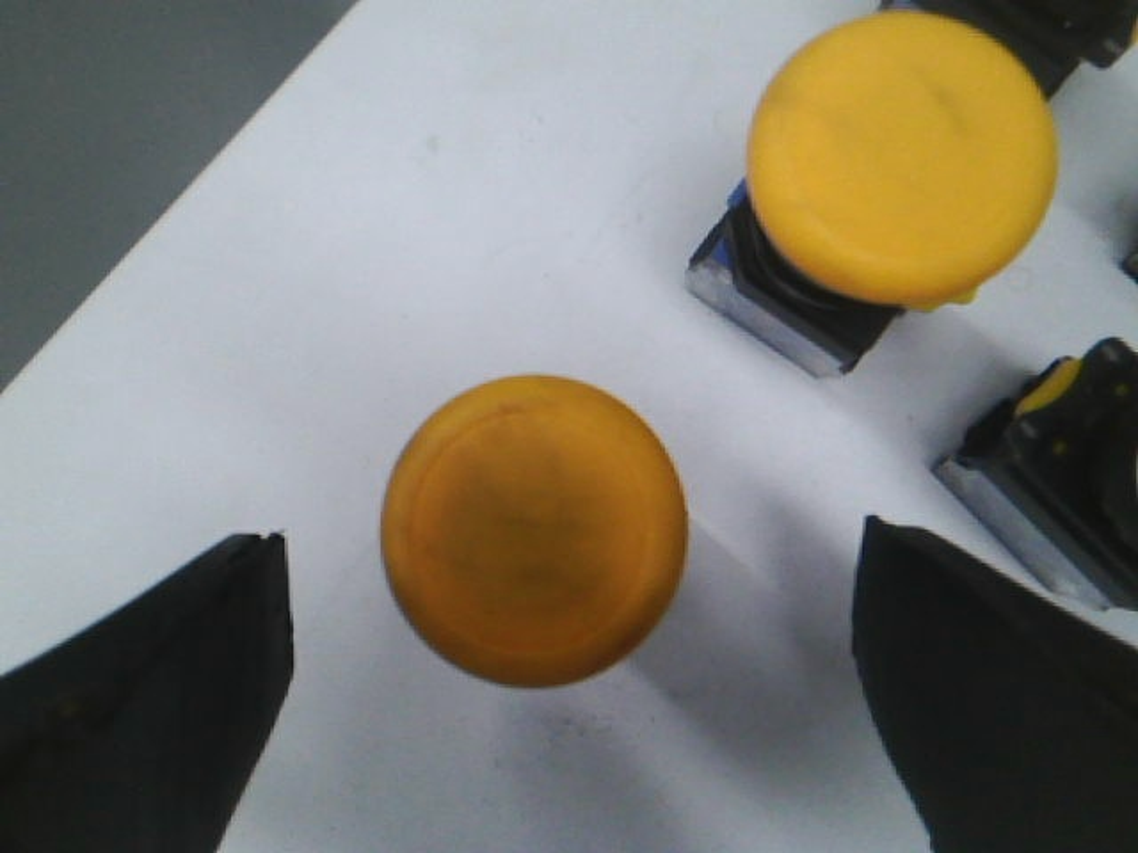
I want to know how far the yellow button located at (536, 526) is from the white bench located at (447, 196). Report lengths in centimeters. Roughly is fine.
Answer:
11 cm
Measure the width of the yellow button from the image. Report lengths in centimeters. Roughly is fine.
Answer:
Approximately 4 cm.
